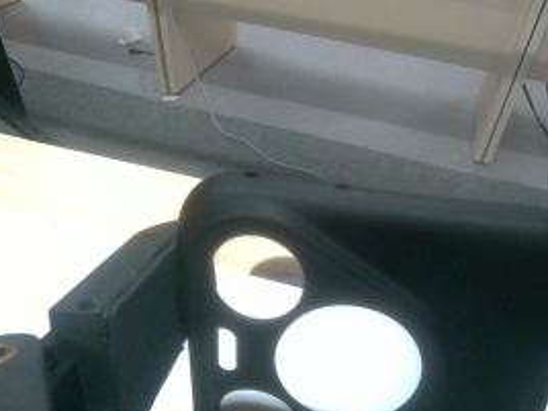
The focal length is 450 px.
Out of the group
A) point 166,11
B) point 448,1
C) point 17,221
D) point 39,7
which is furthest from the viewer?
point 39,7

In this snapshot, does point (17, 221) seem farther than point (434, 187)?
No

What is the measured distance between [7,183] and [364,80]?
1779 millimetres

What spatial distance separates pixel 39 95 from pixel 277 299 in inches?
70.47

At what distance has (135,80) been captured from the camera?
185.4cm

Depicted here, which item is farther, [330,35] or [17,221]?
[330,35]

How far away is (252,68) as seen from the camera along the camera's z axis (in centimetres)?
198.0

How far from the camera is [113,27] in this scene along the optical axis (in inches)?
88.48

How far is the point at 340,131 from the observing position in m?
1.631

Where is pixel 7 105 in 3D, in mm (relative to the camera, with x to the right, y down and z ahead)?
(-742, -281, 1347)

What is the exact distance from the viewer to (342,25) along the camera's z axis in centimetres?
139.9

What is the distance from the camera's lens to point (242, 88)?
184.2cm

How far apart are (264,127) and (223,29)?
23.69 inches

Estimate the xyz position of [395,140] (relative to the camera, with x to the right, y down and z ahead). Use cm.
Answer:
(45.1, -24.2, 160.4)

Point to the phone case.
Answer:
[477, 275]

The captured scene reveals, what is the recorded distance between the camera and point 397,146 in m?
1.575

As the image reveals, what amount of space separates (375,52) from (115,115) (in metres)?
1.257

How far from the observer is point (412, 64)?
2.100 metres
